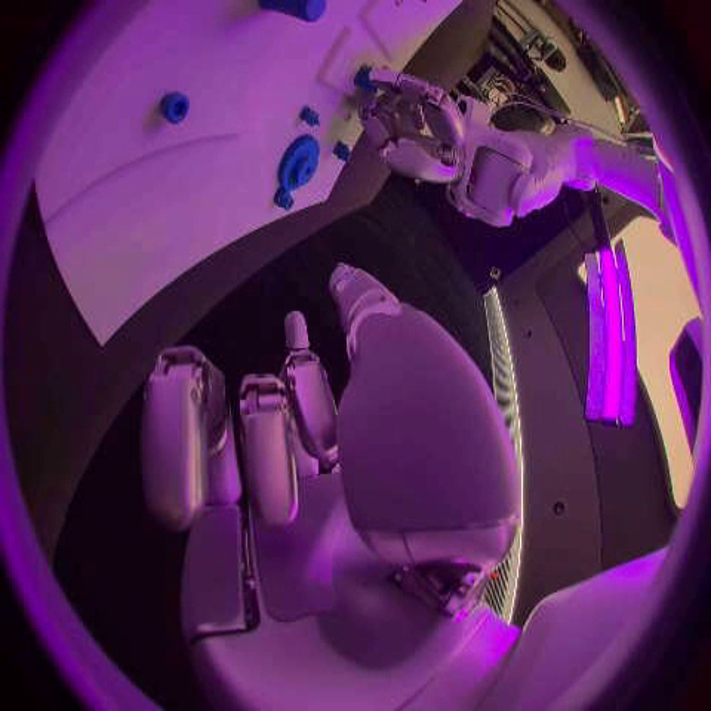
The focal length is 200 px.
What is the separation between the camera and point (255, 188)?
170 millimetres

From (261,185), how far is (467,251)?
2.929 meters

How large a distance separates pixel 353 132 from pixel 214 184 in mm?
228

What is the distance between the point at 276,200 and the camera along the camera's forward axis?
20.9cm

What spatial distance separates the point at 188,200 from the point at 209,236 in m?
0.053

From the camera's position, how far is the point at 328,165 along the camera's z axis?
25.6 centimetres

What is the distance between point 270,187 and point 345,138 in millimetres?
142

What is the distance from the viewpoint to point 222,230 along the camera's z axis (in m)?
0.170

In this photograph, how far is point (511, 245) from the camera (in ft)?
6.775

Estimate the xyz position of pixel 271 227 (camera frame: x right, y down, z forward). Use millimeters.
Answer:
(-123, -160, 272)

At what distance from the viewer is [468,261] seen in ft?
7.853

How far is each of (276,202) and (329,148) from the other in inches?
4.08

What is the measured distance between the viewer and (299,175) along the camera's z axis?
7.44 inches

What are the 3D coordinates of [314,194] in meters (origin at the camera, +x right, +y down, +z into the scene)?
(-0.062, -0.221, 0.297)

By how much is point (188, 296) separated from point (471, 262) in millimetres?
3067

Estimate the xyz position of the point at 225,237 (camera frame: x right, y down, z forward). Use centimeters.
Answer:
(-14.0, -10.6, 18.3)

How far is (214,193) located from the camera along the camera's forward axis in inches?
4.97

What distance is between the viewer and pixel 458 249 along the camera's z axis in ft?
7.762
